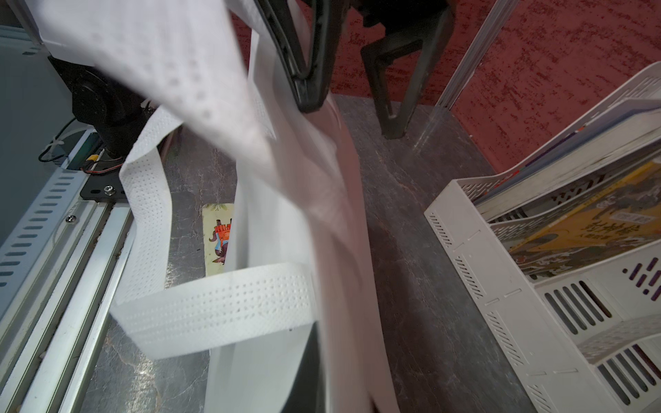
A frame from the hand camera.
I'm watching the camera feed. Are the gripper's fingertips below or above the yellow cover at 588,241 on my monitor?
Below.
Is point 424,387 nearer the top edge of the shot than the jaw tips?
No.
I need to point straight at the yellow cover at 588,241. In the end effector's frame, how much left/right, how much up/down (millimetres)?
345 mm to the right, 92 mm down.
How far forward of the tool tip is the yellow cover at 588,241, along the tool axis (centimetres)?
19.2 cm.
